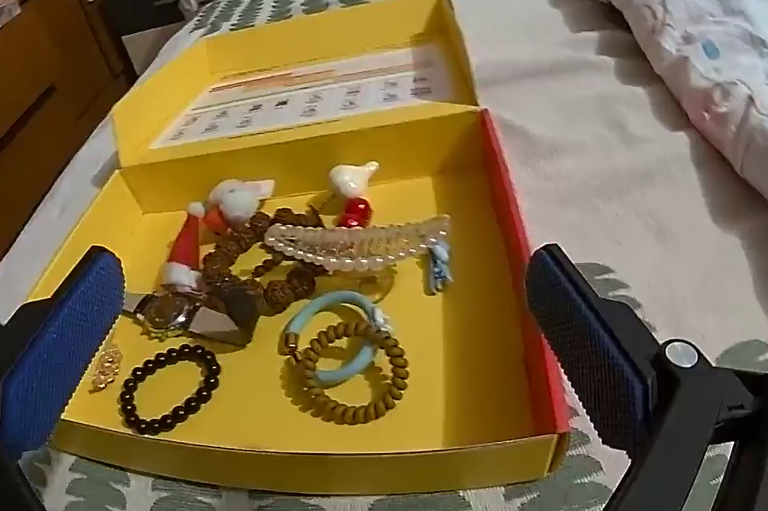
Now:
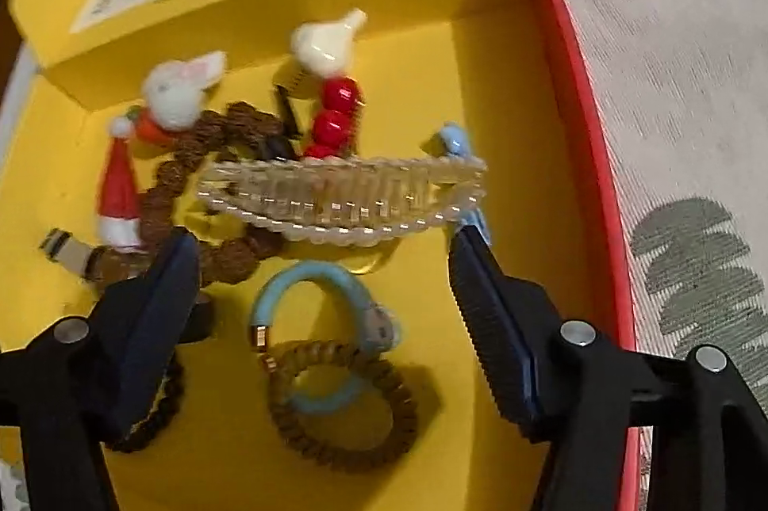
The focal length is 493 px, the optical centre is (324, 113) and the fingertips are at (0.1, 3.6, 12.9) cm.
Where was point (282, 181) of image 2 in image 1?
[323, 237]
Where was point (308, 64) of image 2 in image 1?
[338, 188]
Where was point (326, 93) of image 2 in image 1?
[348, 206]
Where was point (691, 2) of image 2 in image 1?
[593, 162]
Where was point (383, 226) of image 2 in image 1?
[389, 256]
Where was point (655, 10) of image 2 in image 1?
[567, 168]
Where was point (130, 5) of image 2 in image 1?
[206, 137]
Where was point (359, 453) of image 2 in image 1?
[359, 403]
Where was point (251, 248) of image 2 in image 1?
[292, 286]
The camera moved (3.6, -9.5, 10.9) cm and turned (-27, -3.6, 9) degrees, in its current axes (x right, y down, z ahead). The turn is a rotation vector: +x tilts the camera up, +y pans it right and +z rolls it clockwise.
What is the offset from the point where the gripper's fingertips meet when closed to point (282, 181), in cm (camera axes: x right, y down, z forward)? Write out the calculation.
Same point in image 1: (323, 237)
Lens distortion: small
With the camera's turn undone = (323, 237) rotated by (27, 3.6, -9) degrees = (355, -3)
Parallax in y = -3 − 181 = -184 px
Pixels from centre = -3 − 113 = -116 px
Depth = (focal length × move down − pixels from centre × move ahead) ÷ parallax = (493 × (-9.5) − (-116) × 10.9) ÷ (-184) = (-4683.5 − (-1264.4)) ÷ (-184) = -3419.1 ÷ (-184) = 18.6 cm
Right of the camera = (x − centre x) × depth ÷ focal length = (282 − 324) × 18.6 ÷ 493 = -1.6 cm
Down from the camera = (y − centre y) × depth ÷ focal length = (181 − 113) × 18.6 ÷ 493 = 2.6 cm
Offset = (right, down, depth) − fingertips = (-1.6, 2.6, 18.6) − (0.1, 3.6, 12.9) = (-1.7, -1.0, 5.7) cm
Between the fingers? no
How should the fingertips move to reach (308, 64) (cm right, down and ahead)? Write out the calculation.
Same point in image 1: (338, 188)
Lens distortion: small
With the camera's turn undone = (338, 188) rotated by (27, 3.6, -9) degrees = (364, -56)
Parallax in y = -56 − 64 = -120 px
Pixels from centre = -56 − 113 = -169 px
Depth = (focal length × move down − pixels from centre × move ahead) ÷ parallax = (493 × (-9.5) − (-169) × 10.9) ÷ (-120) = (-4683.5 − (-1842.1)) ÷ (-120) = -2841.4 ÷ (-120) = 23.7 cm
Right of the camera = (x − centre x) × depth ÷ focal length = (308 − 324) × 23.7 ÷ 493 = -0.8 cm
Down from the camera = (y − centre y) × depth ÷ focal length = (64 − 113) × 23.7 ÷ 493 = -2.4 cm
Offset = (right, down, depth) − fingertips = (-0.8, -2.4, 23.7) − (0.1, 3.6, 12.9) = (-0.9, -6.0, 10.8) cm
Between the fingers? no
